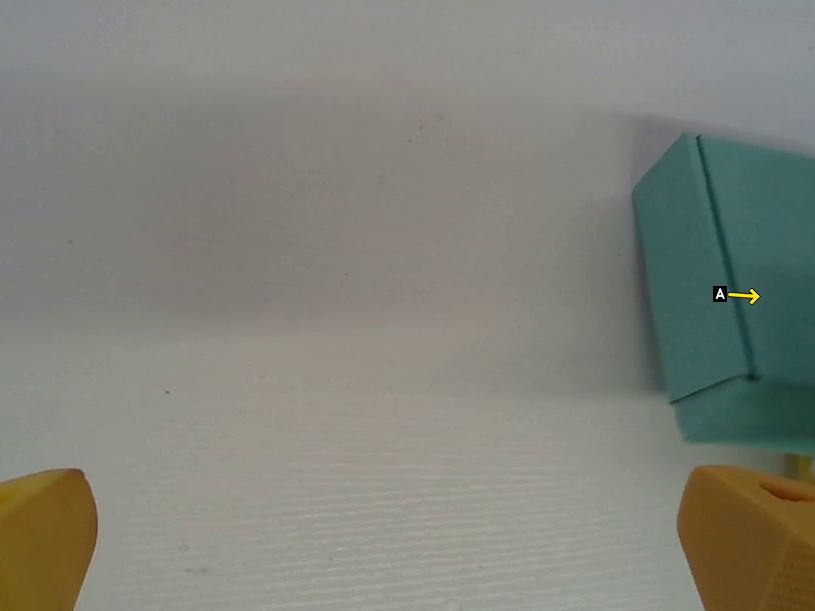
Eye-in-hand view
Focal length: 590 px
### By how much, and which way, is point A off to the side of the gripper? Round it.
Right 12 centimeters

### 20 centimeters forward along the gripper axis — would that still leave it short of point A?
No

